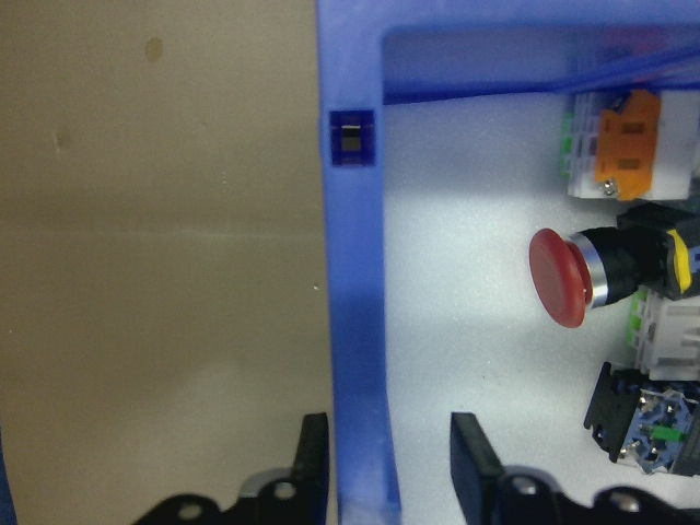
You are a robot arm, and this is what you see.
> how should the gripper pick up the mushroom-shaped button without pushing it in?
grip it across its sides rather than pressing down on the face of the cap.
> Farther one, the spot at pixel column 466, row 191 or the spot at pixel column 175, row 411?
It's the spot at pixel column 175, row 411.
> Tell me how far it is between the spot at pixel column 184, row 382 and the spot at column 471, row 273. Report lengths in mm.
150 mm or so.
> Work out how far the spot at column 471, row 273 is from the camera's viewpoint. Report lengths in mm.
The camera is 216 mm from the spot at column 471, row 273.
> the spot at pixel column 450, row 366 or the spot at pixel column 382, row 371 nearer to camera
The spot at pixel column 382, row 371 is closer.
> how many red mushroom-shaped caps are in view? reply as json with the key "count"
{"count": 1}
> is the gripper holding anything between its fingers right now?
no, it's not gripping anything
